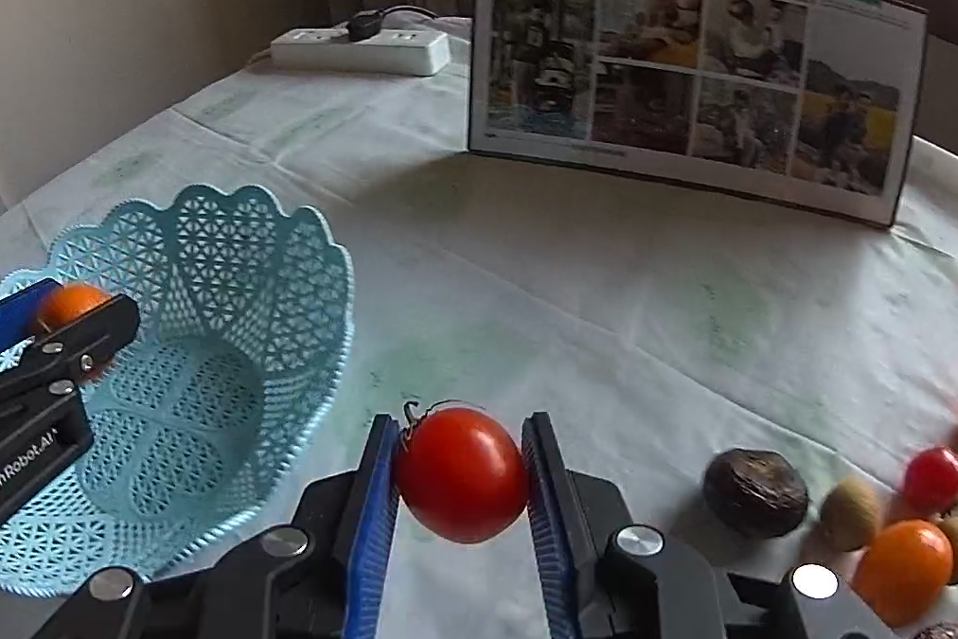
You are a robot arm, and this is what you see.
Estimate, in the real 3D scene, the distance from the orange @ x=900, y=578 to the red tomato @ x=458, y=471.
6.4 inches.
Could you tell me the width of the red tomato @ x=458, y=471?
1.1 inches.
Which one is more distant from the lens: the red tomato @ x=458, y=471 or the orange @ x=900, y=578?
The orange.
